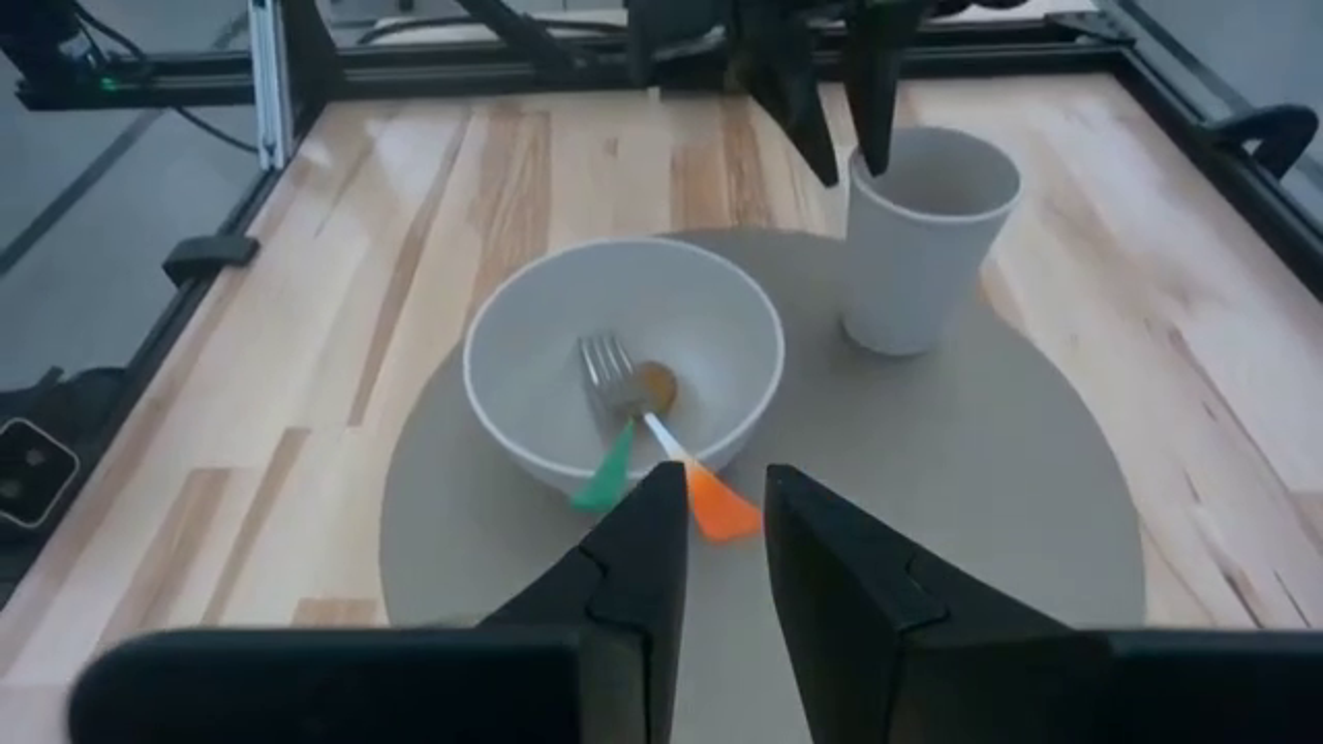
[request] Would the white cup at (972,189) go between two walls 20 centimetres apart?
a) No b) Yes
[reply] b
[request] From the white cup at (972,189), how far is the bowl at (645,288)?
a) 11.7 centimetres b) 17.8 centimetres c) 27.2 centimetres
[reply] b
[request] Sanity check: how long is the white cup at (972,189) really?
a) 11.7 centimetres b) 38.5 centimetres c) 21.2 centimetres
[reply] a
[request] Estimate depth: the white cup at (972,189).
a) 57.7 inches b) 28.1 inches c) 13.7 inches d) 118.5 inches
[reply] c
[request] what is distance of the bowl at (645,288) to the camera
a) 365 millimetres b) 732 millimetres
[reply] a
